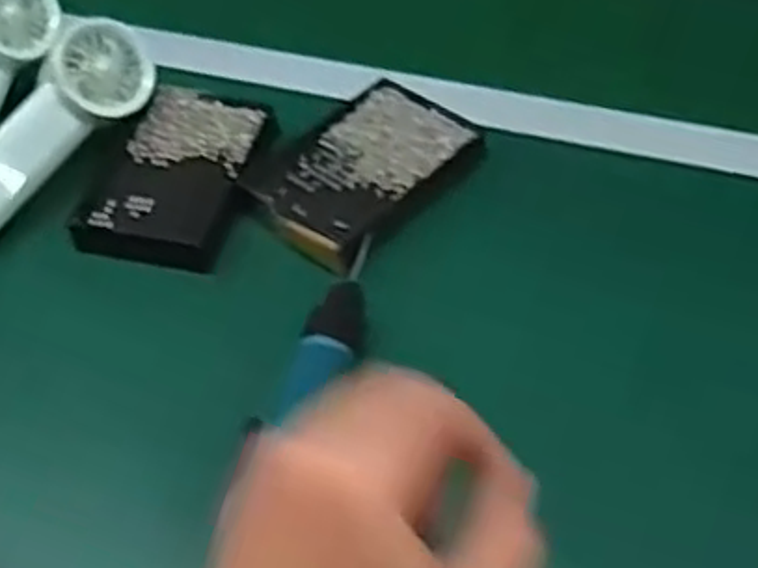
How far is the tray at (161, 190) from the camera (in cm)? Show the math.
Endpoints: (212, 95), (132, 261)
True size ≈ 11.8 cm
Size in the image = √((212 - 132)² + (261 - 95)²) = 184 px
Focal length ≈ 1080 px
Depth = focal length × true size / size in the image = 1080 × 11.8 / 184 = 69.3 cm
